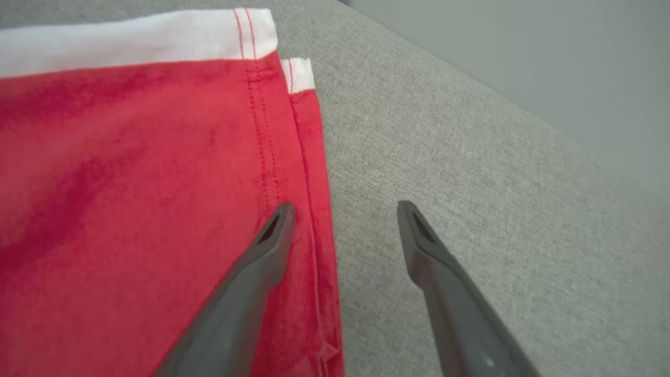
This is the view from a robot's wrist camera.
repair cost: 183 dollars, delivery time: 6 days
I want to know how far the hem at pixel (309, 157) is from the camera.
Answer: around 0.119 meters
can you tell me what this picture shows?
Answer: a red piece of cloth with a white edge and red stitching lies on a grey textured surface, with the two dark fingers of a gripper reaching in from the bottom.
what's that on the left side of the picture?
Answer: it's a piece of red fabric with a white band along its top edge.
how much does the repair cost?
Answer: the repair costs 183 dollars.
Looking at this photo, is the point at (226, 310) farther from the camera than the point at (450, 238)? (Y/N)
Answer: N
